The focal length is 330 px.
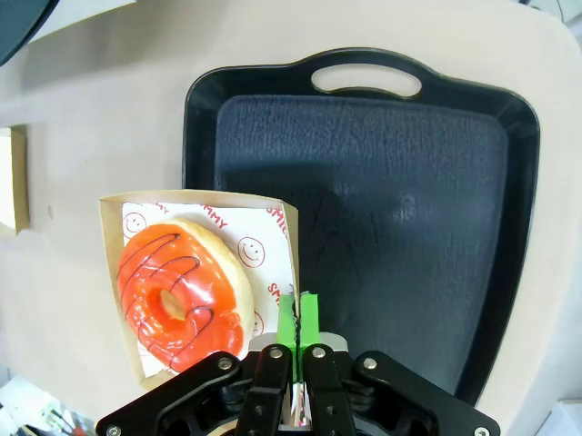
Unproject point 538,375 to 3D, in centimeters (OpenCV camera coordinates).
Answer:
(27.0, 16.5, 26.1)

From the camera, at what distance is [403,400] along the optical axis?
0.262ft

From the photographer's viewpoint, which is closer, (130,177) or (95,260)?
(130,177)

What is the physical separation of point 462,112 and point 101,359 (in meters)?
0.50

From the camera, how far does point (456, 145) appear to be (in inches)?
9.31

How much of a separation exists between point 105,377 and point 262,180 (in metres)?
0.36

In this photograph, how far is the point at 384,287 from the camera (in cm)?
27.0

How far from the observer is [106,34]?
27.8 cm

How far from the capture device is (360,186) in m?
0.26

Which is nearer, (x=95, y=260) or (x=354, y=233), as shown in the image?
(x=354, y=233)

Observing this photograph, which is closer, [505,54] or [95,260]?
[505,54]

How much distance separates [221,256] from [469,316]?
0.758 ft

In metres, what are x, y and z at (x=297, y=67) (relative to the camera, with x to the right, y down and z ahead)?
(0.004, -0.118, 0.227)

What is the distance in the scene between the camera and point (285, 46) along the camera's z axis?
0.825 ft

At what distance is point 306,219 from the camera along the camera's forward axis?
0.27 m

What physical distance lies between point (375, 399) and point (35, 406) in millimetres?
934

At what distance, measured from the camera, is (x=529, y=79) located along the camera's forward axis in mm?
214
